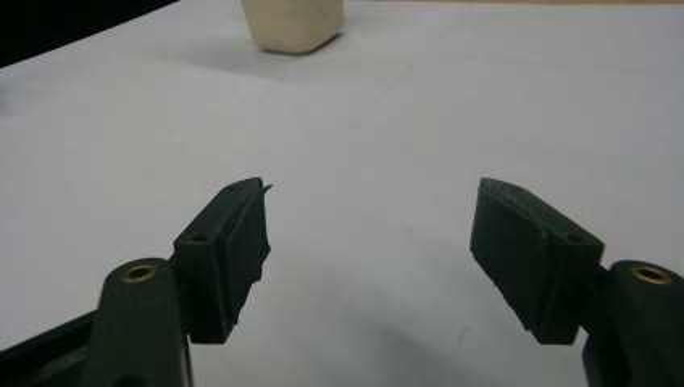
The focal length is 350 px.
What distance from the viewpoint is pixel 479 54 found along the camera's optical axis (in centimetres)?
29.4

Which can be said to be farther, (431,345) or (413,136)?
(413,136)

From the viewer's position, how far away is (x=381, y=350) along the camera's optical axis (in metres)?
0.12

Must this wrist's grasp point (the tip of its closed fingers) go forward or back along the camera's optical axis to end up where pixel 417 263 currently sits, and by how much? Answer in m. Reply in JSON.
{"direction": "forward", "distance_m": 0.036}

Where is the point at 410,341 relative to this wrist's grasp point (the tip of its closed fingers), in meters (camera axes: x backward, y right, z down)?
(-0.012, 0.016, 0.046)

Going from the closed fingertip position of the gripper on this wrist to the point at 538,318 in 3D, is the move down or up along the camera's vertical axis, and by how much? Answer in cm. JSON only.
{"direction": "down", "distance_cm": 2.0}

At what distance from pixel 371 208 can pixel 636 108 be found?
173mm

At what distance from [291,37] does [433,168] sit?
21.2 centimetres

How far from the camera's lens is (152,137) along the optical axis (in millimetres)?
261

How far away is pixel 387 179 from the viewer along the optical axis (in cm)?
19.0

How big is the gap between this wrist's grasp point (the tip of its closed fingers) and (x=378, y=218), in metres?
0.06

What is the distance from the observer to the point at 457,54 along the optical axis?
0.980 ft

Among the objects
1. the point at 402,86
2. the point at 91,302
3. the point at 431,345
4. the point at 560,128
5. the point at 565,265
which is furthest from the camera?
the point at 402,86

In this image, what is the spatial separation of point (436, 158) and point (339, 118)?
0.08 m

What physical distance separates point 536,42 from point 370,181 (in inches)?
8.58

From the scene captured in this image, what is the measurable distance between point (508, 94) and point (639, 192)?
0.11m

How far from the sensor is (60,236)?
7.56 inches

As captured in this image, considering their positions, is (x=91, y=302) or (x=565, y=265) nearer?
(x=565, y=265)

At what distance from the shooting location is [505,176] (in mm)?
180

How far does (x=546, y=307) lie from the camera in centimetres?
7.3

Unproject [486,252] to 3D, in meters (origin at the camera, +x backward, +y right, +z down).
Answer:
(-0.094, 0.039, 0.016)

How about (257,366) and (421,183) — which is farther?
(421,183)

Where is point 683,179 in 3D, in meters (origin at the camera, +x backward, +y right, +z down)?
(-0.162, 0.159, -0.006)

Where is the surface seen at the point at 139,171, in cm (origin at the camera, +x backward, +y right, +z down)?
(-23.0, -13.3, -1.4)

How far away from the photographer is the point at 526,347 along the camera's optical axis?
4.62 inches

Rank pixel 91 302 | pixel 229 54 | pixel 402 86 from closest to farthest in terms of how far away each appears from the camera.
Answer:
pixel 91 302 → pixel 402 86 → pixel 229 54

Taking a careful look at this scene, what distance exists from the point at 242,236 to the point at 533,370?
0.10m
